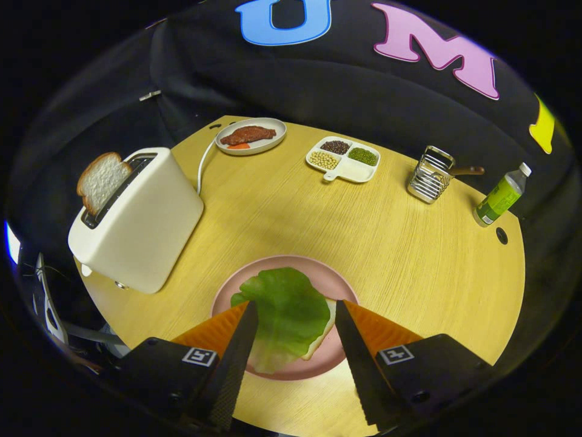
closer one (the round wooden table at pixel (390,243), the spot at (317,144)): The round wooden table at pixel (390,243)
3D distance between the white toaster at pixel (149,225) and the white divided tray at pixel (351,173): 39 cm
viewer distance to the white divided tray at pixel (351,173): 40 cm
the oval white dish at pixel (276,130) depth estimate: 53 cm
